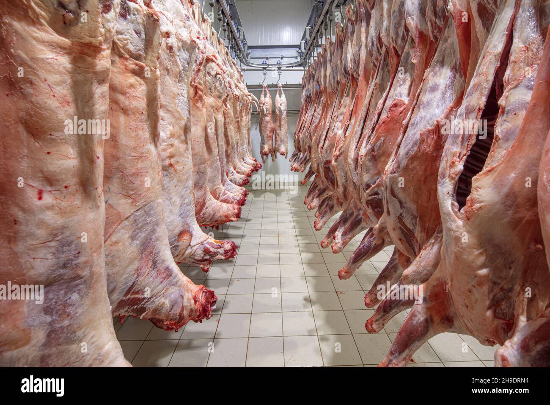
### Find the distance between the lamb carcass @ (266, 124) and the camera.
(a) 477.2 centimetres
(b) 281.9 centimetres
a

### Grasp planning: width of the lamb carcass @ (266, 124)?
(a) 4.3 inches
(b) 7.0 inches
b

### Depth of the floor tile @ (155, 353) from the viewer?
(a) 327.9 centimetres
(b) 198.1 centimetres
b

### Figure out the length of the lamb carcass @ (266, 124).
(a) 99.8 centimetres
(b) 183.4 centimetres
a

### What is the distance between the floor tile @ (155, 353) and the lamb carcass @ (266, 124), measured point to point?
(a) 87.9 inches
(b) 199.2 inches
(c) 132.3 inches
c

